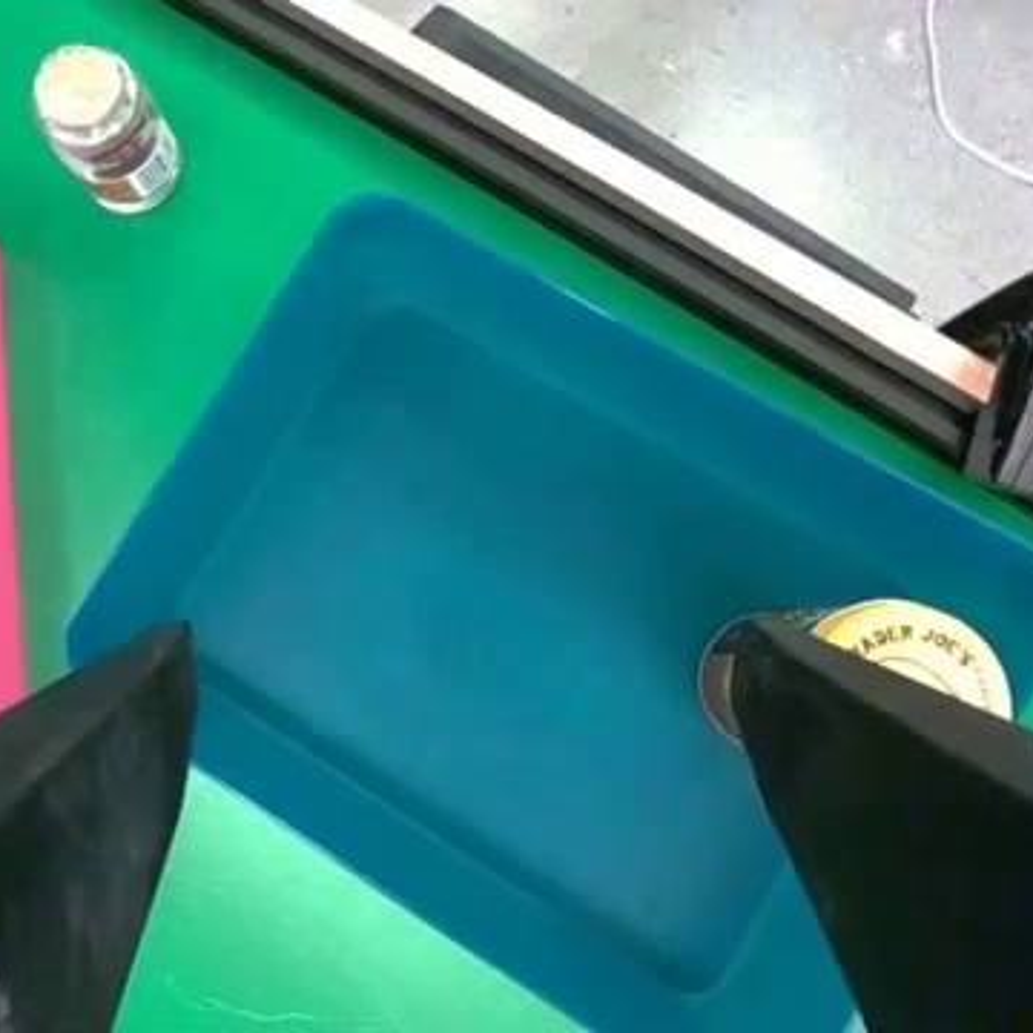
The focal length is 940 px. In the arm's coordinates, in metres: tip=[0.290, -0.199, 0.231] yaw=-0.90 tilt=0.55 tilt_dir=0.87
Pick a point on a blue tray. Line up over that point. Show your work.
Blue tray: at (434, 546)
Where the gripper would land: (509, 680)
Gap right in the image ≈ -0.027 m
Gap up in the image ≈ 0.050 m
Image right, in the arm's axes = (cos(yaw), sin(yaw)) = (cos(-0.90), sin(-0.90)) = (0.622, -0.783)
Image up, in the arm's axes = (-sin(yaw), cos(yaw)) = (0.783, 0.622)
Move = gap right × image right + gap up × image up = -0.027 × (0.622, -0.783) + 0.050 × (0.783, 0.622) = (0.022, 0.052) m
New position = tip + move = (0.290, -0.199) + (0.022, 0.052) = (0.312, -0.147) m
Length of the move = √(0.022² + 0.052²) = 0.056 m
Lined up before moving (within 0.02 m)? 0.056 ≥ 0.02, so no
